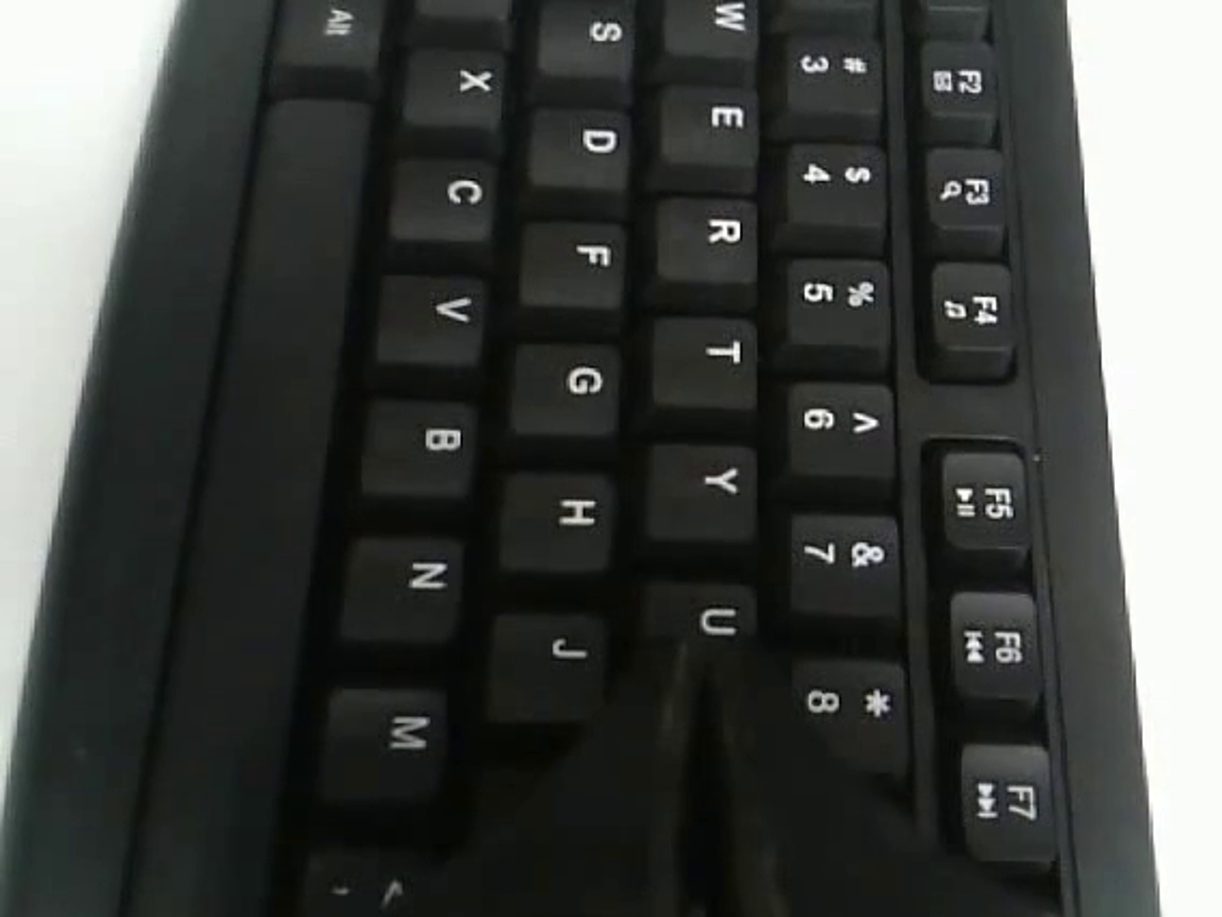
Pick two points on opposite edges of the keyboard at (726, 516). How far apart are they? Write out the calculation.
True size ≈ 14.1 cm
Edges: (61, 516), (1113, 516)
Size in pixels = 1113 - 61 = 1052 px
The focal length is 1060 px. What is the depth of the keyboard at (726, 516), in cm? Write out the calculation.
Depth = focal length · true size / size in pixels = 1060 · 14.1 / 1052 = 14.2 cm
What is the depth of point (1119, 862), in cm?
12.9
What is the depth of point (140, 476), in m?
0.142
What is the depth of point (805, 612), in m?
0.135
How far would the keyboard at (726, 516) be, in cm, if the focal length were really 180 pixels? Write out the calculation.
Depth = focal length · true size / size in pixels = 180 · 14.1 / 1052 = 2.4 cm
